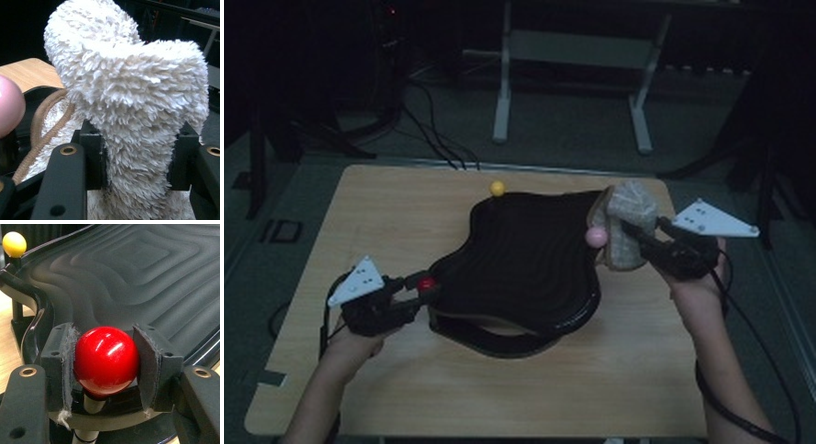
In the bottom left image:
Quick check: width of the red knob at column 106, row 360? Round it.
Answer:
About 3 cm, judging by the image.
